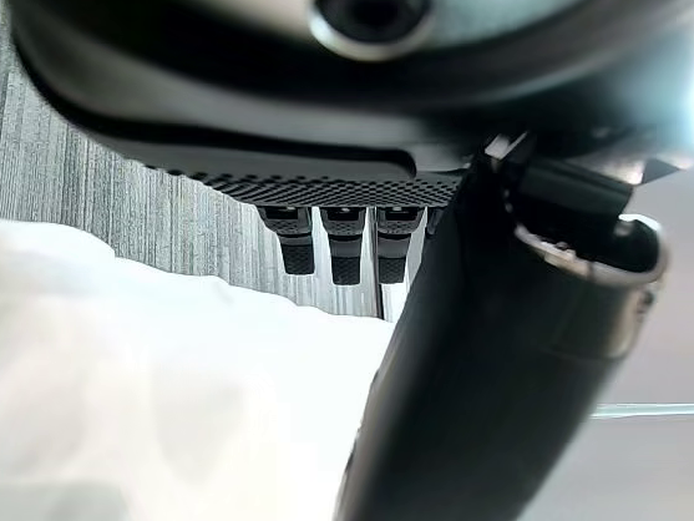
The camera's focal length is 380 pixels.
<question>Which is closer: point (x=349, y=495), point (x=62, y=473)?</question>
<answer>point (x=349, y=495)</answer>
<question>Quick one: depth of point (x=147, y=236) in mm? Just the number.</question>
<answer>797</answer>
<question>Estimate the depth separation of point (x=14, y=172) relative to point (x=36, y=465). (in mm) Just the number.</question>
<answer>485</answer>
<question>is point (x=30, y=137) more distant from the lens than point (x=125, y=456)
(yes/no)</question>
<answer>Yes.</answer>
